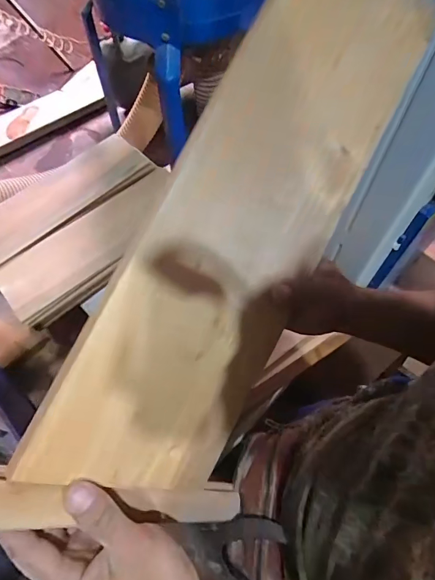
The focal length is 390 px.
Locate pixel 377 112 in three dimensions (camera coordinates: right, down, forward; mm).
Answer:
(146, -165, 356)

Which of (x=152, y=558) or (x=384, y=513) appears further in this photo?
(x=384, y=513)

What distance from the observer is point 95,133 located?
2.144 metres

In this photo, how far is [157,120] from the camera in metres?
1.312

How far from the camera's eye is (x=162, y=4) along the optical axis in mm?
824

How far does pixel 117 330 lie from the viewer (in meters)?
0.263

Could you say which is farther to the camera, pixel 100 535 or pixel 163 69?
pixel 163 69

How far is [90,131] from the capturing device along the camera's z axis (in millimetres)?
2124

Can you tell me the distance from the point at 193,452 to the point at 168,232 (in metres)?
0.193

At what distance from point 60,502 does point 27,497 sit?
24mm

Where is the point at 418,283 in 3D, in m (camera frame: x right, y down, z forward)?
(0.772, -0.030, 1.529)

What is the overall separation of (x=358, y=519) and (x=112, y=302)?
0.273 m

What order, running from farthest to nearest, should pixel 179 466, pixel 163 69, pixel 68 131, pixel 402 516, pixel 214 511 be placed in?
pixel 68 131 → pixel 163 69 → pixel 214 511 → pixel 179 466 → pixel 402 516

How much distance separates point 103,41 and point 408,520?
2028 millimetres

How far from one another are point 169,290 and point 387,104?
26.7cm

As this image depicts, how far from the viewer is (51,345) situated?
4.823 ft

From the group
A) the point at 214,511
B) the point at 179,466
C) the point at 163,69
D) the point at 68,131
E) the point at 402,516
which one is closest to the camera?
the point at 402,516

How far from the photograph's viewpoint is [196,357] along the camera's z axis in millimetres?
321

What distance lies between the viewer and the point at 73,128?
82.52 inches

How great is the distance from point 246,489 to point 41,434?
1.302 feet

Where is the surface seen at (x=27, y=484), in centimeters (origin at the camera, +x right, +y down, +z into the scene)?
(-11.8, 11.9, 24.8)

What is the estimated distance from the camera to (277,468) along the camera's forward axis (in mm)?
555

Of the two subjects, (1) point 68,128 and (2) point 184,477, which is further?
(1) point 68,128
